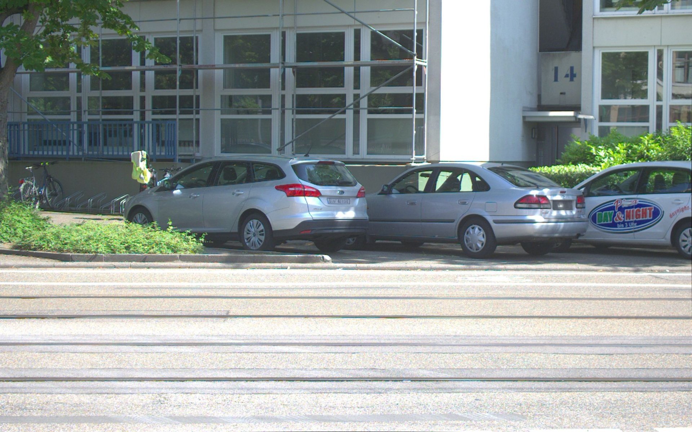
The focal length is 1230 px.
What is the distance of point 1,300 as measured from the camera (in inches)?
488

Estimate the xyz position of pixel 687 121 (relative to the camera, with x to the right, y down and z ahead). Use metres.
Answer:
(8.24, -2.16, 29.63)

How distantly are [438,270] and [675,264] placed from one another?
3.63 metres

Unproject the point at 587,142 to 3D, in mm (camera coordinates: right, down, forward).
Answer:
(5776, -1641, 29248)

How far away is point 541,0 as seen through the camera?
3240 centimetres

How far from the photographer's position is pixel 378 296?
1305cm

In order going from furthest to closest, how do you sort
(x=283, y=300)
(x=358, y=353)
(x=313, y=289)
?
(x=313, y=289), (x=283, y=300), (x=358, y=353)

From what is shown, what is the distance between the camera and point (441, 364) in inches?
350

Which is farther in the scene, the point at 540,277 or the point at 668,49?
the point at 668,49

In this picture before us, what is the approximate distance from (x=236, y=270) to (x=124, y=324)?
227 inches

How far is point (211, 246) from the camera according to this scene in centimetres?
1726

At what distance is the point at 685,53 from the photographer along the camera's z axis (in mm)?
31056

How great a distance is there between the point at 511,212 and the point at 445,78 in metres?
8.81

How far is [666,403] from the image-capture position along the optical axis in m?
7.68

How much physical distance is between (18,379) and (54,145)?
23.5 metres

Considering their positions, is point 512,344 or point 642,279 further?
point 642,279

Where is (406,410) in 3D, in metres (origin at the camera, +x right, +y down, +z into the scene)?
(0.37, 1.19, 7.40)

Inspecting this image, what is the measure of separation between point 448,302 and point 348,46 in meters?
21.0

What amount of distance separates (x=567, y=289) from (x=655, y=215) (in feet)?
17.5

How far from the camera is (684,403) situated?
7716mm

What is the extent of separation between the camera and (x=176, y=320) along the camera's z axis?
435 inches

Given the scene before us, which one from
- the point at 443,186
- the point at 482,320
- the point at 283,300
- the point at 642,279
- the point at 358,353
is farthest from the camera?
the point at 443,186
